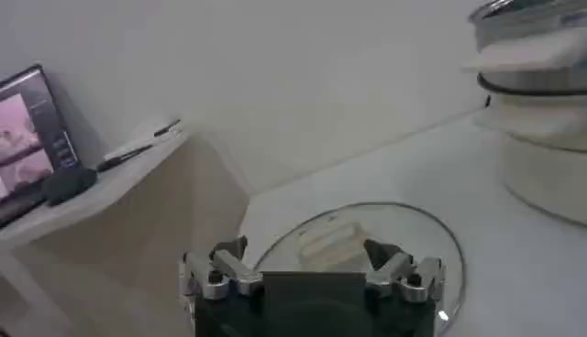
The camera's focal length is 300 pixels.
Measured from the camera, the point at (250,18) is 58.1 centimeters away.
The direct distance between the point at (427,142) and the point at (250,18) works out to 42.2 centimeters.
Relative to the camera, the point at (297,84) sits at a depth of 62.8 centimeters.
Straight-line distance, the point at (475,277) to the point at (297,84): 46.4 centimeters.
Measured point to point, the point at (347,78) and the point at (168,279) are 70.2 centimeters apart.
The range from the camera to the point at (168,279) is 83.0 centimeters.
